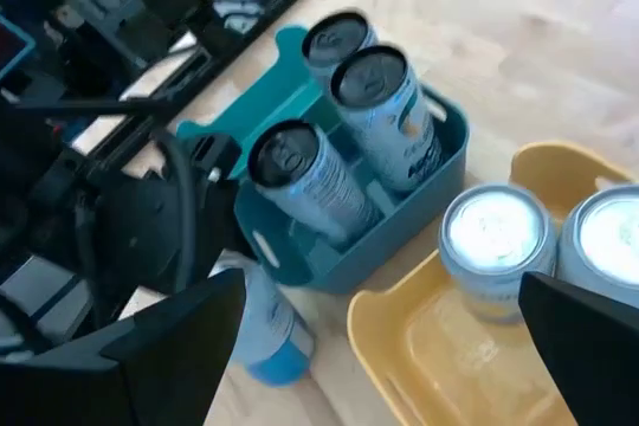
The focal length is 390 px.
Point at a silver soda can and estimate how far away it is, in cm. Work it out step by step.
Position in the image: (497, 232)
Opposite edges: (456, 277), (551, 220)
Size in pixels = √((551 - 456)² + (277 - 220)²) = 111 px
True size ≈ 5.9 cm
Distance from the camera = focal length × true size / size in pixels = 390 × 5.9 / 111 = 20.7 cm
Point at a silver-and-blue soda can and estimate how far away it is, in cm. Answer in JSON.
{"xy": [376, 92], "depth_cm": 24.4}
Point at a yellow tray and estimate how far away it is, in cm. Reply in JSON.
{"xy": [456, 368], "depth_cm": 29.8}
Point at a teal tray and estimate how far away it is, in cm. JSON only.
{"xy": [303, 262], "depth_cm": 39.2}
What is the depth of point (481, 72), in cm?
41.6
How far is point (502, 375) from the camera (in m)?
0.28
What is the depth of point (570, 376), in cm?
8.6
